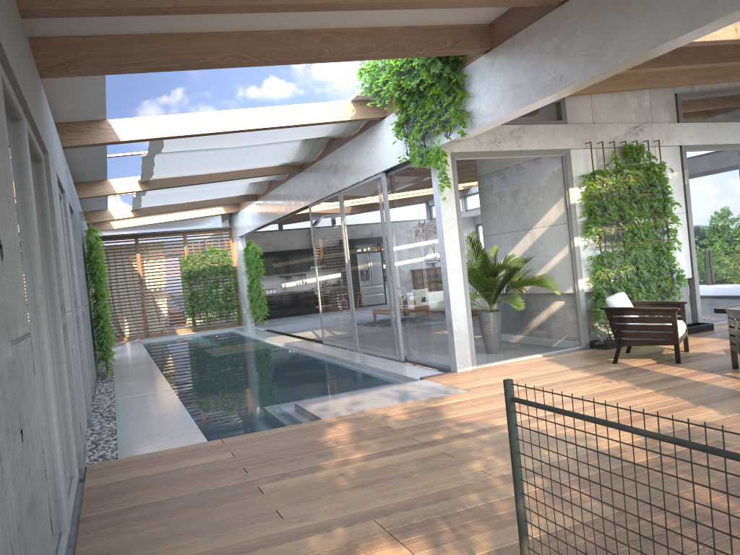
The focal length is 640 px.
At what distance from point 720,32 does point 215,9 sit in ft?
16.5

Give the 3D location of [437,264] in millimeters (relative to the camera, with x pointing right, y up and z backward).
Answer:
(855, 160, -8109)

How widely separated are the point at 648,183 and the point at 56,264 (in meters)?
7.38

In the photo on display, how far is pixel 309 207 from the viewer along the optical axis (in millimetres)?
12503

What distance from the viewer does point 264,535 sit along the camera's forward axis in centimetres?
340

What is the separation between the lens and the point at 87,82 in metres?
6.10

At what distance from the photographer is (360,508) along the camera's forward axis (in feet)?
11.9

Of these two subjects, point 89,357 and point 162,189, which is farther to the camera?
point 162,189

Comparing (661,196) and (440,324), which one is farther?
(661,196)

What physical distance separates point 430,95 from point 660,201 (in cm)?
379

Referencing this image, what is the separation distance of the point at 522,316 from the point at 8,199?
666 centimetres

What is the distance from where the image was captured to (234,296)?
2026cm

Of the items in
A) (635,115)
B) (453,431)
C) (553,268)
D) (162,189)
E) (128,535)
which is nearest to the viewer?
(128,535)

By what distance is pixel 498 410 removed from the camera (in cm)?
562

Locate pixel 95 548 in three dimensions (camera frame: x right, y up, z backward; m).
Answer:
(-1.49, -1.46, -3.46)

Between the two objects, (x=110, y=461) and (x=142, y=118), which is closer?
(x=110, y=461)

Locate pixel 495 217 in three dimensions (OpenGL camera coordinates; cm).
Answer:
(157, 75, -804)

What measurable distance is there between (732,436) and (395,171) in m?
5.71

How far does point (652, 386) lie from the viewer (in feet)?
19.4

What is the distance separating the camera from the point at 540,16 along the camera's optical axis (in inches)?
225

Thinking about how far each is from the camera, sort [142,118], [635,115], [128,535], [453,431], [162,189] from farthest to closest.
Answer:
[162,189], [635,115], [142,118], [453,431], [128,535]

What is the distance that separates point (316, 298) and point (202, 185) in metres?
9.70

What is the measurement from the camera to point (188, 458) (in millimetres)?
5081
